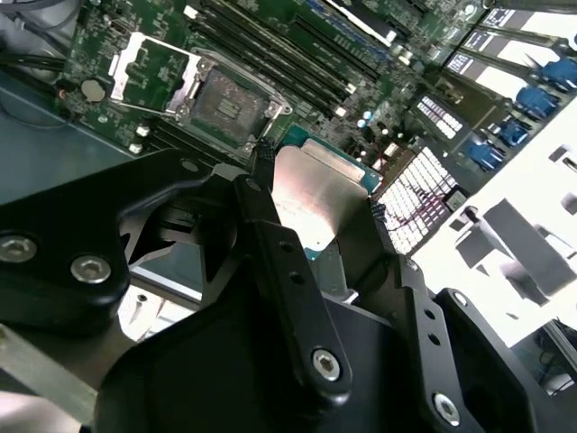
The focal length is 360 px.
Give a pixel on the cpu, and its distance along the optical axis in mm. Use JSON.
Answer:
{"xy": [315, 193], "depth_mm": 147}

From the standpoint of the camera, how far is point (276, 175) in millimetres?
142

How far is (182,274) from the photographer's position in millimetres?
270

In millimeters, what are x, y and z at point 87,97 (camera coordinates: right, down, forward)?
(-186, -109, 330)

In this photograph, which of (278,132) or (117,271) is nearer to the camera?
(117,271)

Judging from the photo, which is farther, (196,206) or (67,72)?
(67,72)

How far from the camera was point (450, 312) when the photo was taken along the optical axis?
0.11 metres

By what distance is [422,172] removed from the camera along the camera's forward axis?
393 mm

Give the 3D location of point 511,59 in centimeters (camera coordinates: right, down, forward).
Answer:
(21.0, -14.5, 33.0)

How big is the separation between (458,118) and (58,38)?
350mm

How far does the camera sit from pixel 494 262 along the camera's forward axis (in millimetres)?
455

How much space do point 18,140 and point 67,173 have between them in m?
0.04

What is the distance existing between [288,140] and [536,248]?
30.8cm

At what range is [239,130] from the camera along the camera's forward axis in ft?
1.14

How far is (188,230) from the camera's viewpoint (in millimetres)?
104

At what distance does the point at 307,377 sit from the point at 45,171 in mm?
313

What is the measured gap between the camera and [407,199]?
1.354 feet

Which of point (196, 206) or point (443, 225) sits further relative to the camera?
point (443, 225)
